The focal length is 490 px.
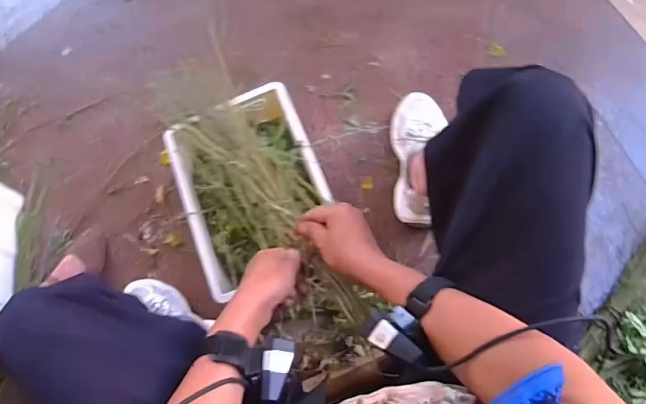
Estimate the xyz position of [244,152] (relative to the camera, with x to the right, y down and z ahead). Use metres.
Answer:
(-0.117, -0.075, 0.717)

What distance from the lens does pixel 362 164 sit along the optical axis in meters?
0.95

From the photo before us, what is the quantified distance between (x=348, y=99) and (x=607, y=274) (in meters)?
0.65

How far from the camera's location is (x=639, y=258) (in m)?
0.83

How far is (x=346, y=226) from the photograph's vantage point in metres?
0.55

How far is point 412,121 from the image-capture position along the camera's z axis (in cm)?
90.5

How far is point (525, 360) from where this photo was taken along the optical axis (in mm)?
368

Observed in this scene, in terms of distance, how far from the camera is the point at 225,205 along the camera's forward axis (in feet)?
2.60

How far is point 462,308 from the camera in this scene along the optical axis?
0.43 m

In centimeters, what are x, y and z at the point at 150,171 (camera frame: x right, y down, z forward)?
(-36.7, -6.8, 99.0)

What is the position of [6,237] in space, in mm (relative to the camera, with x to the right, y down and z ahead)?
(-674, 70, 878)

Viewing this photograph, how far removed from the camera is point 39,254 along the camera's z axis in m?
0.95

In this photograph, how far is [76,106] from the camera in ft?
3.48
